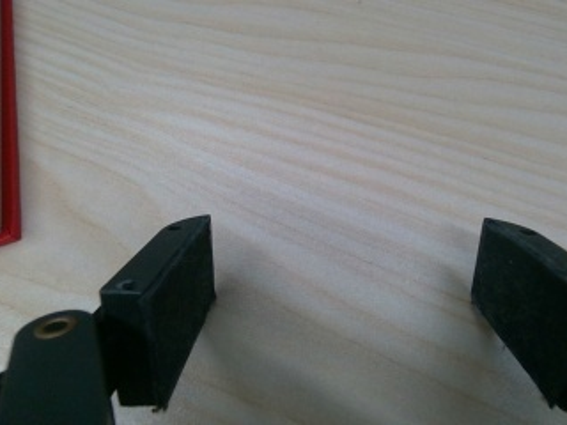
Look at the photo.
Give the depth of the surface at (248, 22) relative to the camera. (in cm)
16.5 centimeters

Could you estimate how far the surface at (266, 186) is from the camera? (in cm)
12.2 centimeters

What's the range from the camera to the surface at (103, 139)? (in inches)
5.3 inches

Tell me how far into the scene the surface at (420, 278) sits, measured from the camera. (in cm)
10.4 centimeters

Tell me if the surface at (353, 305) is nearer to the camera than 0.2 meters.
Yes

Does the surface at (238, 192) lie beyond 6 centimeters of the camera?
Yes

